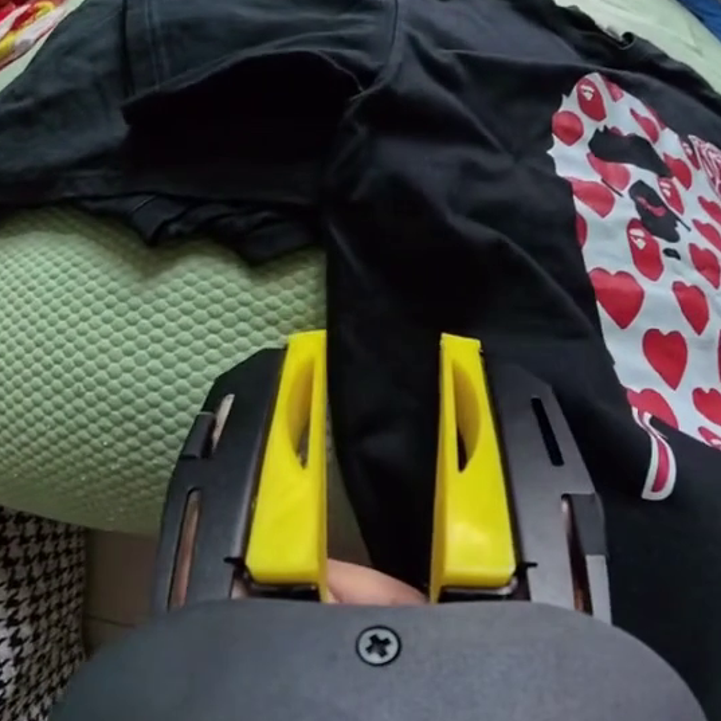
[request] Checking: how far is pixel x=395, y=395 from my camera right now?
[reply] Its depth is about 18.7 centimeters.
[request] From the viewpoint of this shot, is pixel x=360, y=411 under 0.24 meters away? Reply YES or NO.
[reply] YES
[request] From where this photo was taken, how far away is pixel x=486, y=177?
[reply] Maybe 23.1 centimeters.
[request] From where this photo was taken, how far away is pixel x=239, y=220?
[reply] Close to 19.3 centimeters.
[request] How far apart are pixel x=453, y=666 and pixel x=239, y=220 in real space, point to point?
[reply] The distance is about 20.8 centimeters.
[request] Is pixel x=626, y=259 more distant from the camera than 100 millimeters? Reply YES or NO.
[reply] YES
